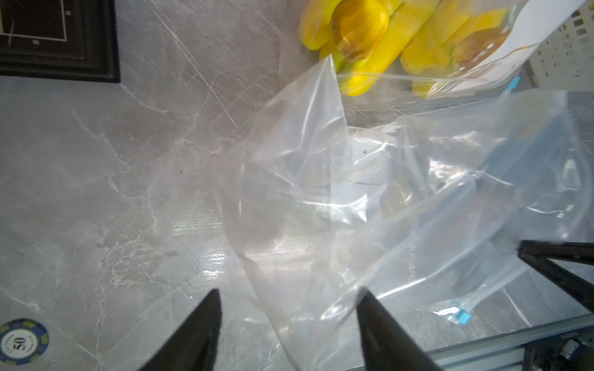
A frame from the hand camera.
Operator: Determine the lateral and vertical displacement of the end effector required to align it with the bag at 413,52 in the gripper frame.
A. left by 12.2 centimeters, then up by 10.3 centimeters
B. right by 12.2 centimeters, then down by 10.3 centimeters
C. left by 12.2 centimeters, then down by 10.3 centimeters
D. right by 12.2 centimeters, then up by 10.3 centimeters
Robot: D. right by 12.2 centimeters, then up by 10.3 centimeters
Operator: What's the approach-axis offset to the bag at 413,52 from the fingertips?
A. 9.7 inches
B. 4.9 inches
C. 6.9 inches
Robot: C. 6.9 inches
